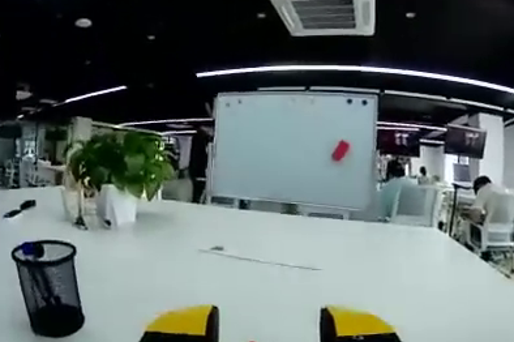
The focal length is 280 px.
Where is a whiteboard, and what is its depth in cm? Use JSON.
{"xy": [278, 139], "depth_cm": 146.3}
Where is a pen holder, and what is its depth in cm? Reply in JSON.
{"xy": [46, 260], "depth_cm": 21.9}
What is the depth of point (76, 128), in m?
4.865
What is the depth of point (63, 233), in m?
0.625
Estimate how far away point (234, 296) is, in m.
0.412
